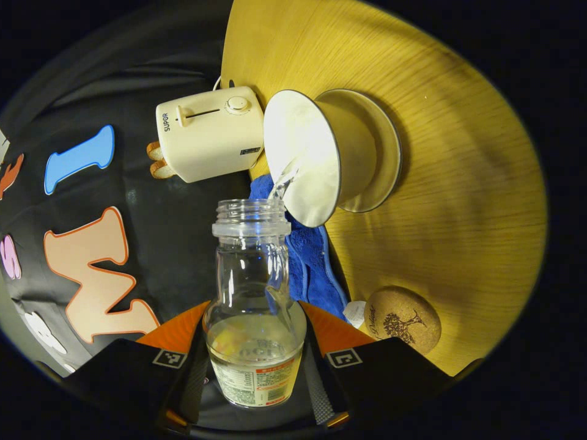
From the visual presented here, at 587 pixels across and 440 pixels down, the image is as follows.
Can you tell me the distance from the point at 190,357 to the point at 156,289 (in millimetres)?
396

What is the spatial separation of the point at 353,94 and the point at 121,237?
491mm

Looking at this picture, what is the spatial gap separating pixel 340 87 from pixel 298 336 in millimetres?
191

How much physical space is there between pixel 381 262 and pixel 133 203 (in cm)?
48.3

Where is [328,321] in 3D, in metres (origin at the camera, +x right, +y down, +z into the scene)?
(0.023, 0.066, 0.100)

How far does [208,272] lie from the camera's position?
0.398 metres

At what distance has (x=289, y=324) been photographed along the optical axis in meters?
0.085

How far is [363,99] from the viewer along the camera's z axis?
3.96 inches

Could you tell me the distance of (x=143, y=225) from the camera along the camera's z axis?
340mm

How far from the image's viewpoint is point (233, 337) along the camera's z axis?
0.073m

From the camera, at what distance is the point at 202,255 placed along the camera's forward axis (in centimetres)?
39.6

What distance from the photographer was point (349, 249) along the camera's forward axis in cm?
18.2

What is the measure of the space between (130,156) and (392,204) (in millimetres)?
559

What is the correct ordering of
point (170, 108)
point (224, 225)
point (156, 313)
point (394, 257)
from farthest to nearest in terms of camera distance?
point (156, 313) > point (170, 108) > point (394, 257) > point (224, 225)

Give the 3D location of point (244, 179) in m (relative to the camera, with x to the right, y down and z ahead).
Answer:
(-0.116, -0.111, 0.451)

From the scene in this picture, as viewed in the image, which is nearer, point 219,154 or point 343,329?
point 343,329

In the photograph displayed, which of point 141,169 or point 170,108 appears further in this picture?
point 141,169

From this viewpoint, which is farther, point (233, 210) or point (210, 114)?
point (210, 114)

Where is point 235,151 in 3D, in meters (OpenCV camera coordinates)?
(-0.082, -0.115, 0.263)

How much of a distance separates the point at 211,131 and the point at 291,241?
20.1cm

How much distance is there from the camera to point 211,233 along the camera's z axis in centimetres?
41.1

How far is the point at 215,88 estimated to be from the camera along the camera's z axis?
0.393 m

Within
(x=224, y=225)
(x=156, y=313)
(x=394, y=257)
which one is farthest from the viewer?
(x=156, y=313)
